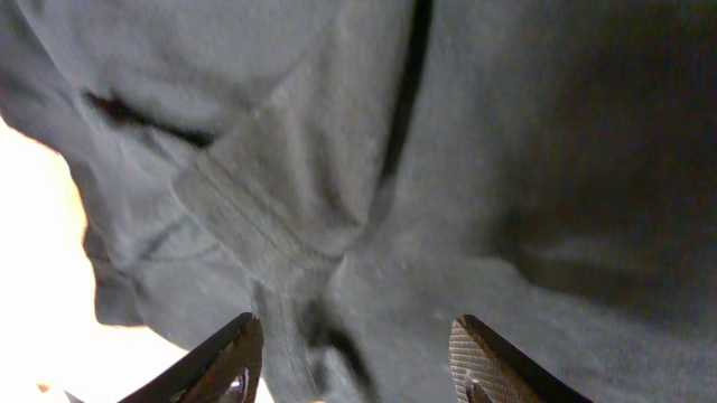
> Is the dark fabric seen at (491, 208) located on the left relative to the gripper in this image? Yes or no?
No.
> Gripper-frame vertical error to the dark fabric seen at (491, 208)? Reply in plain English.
Moving 15mm up aligns it.
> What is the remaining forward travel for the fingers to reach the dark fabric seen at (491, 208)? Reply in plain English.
43mm more.
